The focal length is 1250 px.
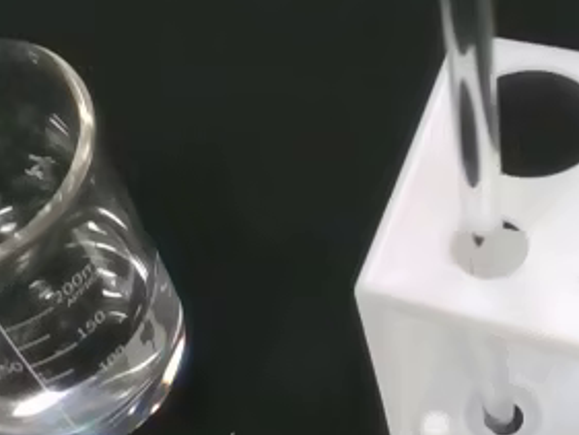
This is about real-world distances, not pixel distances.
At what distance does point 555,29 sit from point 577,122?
111mm

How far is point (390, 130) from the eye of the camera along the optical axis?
0.379 m

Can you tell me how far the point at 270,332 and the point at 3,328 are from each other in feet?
0.285

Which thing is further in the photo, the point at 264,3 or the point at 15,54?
the point at 264,3

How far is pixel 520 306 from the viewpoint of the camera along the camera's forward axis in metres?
0.243

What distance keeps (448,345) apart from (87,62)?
197 mm

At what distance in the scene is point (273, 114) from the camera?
1.280 feet

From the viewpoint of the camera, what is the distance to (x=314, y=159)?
378mm

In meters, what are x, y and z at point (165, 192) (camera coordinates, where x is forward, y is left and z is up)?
(0.380, 0.037, 0.008)

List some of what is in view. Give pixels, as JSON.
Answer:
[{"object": "thin clear glass rod", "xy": [470, 116]}]

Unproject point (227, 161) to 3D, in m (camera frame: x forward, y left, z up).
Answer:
(0.383, 0.019, 0.017)

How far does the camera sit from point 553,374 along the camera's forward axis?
1.061 ft

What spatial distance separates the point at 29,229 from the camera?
10.34 inches

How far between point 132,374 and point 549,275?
0.122 meters

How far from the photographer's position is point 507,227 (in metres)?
0.254

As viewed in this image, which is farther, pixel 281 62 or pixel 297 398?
pixel 281 62

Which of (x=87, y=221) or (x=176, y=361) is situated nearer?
(x=87, y=221)

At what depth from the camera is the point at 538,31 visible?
0.390 meters
